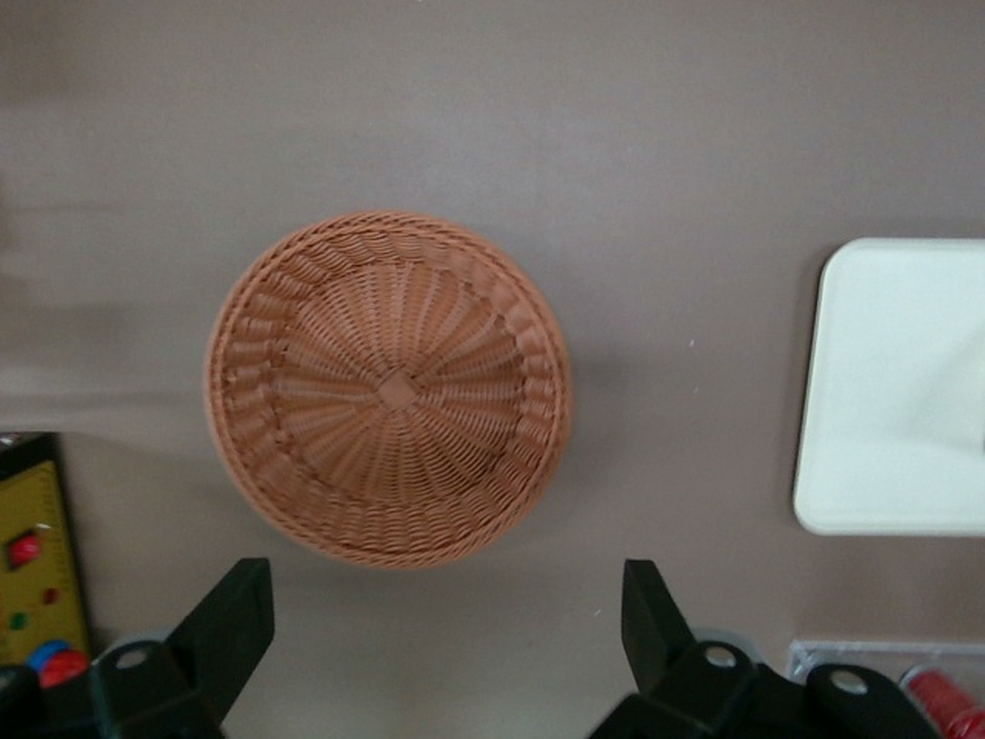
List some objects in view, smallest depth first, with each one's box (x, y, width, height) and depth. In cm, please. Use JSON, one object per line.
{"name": "yellow control box", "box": [0, 433, 91, 235], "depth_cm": 51.3}
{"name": "round wicker basket", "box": [206, 211, 367, 357], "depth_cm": 51.6}
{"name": "white plastic tray", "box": [794, 239, 191, 297], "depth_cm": 53.8}

